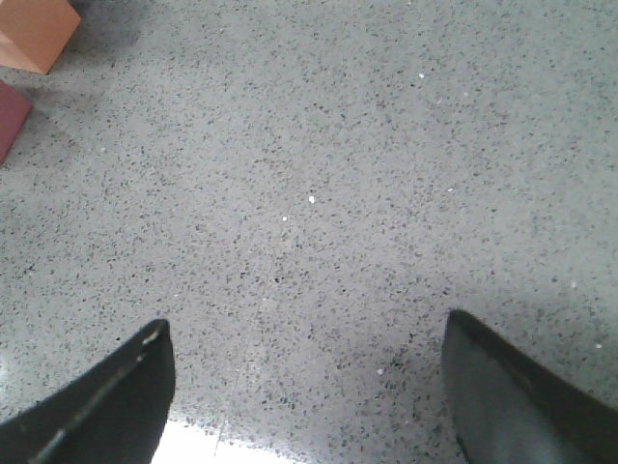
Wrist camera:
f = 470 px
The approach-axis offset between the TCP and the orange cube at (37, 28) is 0.302 meters.
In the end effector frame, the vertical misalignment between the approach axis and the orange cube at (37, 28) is 0.080 meters up.
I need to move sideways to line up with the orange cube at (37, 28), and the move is 0.214 meters to the left.
